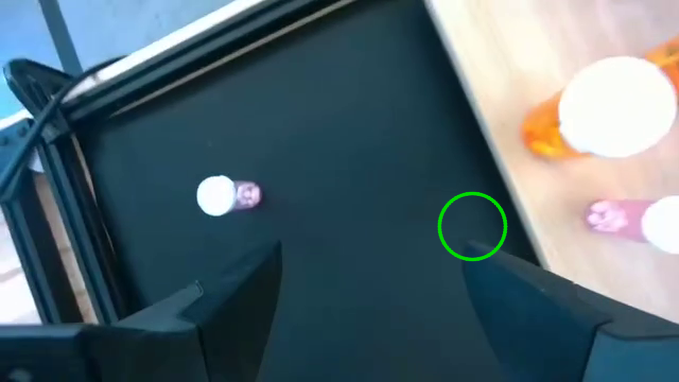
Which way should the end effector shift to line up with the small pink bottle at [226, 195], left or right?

Left

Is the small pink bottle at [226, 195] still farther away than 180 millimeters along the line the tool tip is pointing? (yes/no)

No

